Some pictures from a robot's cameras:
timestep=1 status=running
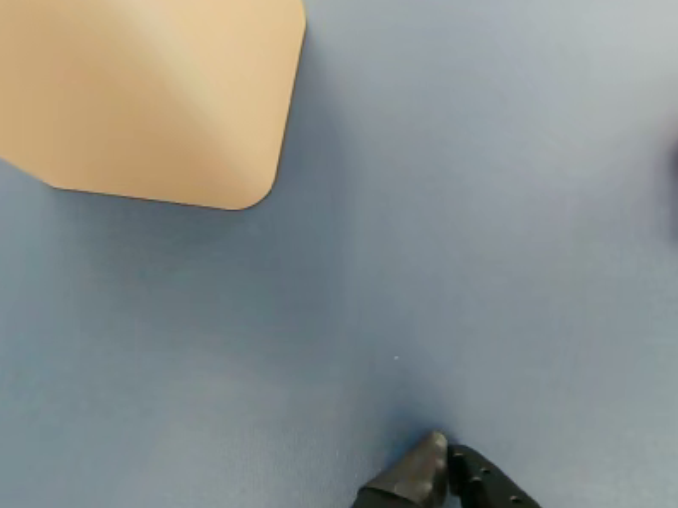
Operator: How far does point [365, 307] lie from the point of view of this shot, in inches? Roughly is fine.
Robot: 6
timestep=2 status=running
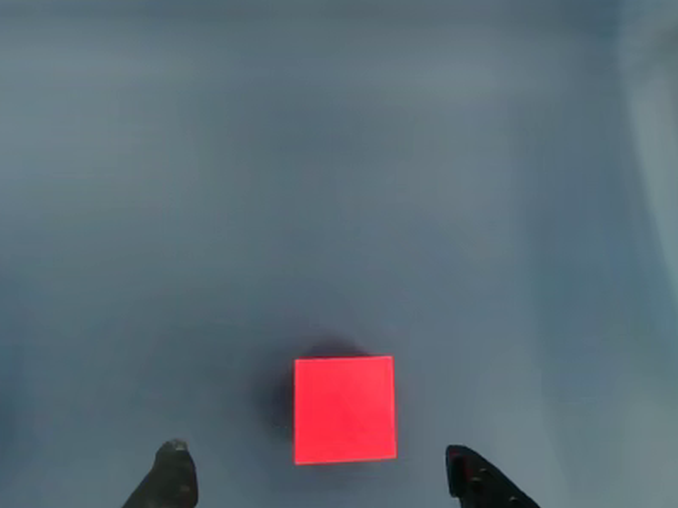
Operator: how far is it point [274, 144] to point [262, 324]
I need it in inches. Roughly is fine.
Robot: 4
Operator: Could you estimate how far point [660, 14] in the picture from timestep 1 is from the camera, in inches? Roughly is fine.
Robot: 6
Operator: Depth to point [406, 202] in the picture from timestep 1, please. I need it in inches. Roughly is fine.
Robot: 6
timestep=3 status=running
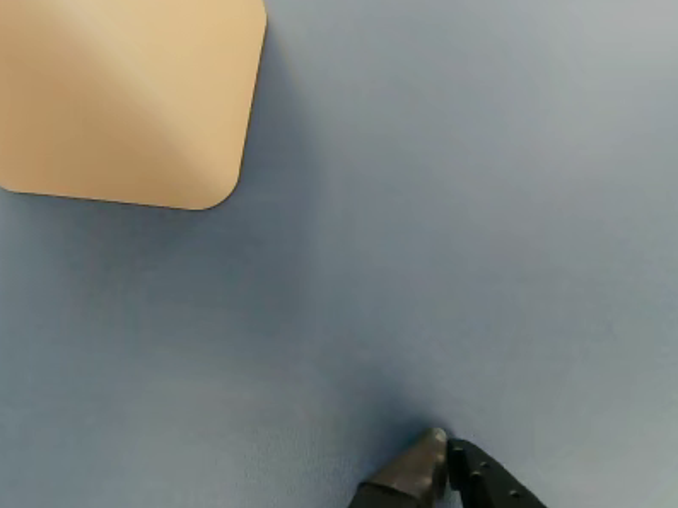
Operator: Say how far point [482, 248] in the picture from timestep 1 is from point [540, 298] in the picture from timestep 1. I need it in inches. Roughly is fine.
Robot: 1
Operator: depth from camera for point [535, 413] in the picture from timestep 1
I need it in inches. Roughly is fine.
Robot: 5
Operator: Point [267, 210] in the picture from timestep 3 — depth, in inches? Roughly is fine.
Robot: 6
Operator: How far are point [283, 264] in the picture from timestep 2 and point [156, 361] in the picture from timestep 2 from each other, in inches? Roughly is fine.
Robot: 3
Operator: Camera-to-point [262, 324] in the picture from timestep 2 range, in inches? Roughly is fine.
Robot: 8
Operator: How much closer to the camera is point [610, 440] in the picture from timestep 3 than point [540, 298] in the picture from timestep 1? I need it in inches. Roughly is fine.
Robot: 1
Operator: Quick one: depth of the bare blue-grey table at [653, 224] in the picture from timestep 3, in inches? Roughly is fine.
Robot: 5
